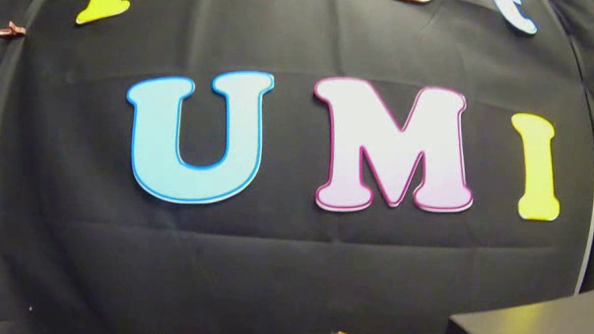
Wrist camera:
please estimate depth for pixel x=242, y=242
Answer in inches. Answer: 24.8 inches.
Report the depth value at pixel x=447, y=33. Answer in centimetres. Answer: 74.0 centimetres.
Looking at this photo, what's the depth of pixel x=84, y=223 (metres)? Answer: 0.620 metres.
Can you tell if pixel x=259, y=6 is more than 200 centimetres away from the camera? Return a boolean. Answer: False
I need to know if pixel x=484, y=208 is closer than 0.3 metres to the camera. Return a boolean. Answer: False
